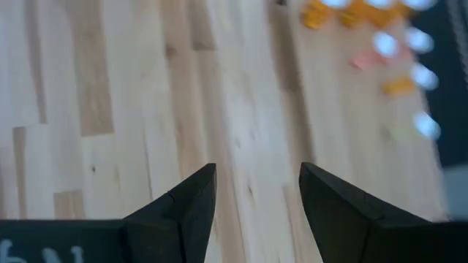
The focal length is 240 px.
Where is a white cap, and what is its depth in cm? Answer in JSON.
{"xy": [425, 77], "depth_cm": 31.2}
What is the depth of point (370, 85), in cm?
36.8
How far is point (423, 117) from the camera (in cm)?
30.5
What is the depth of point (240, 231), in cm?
36.3
